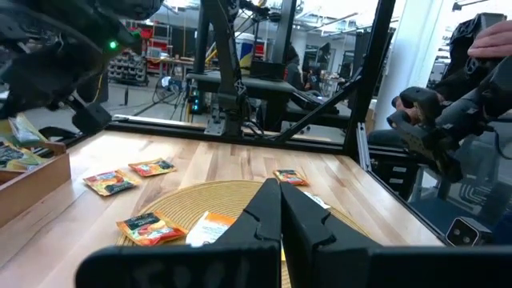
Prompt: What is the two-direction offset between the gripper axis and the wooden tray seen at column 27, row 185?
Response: Left 344 mm / down 123 mm

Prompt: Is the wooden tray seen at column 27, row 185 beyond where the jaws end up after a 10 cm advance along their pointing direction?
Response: Yes

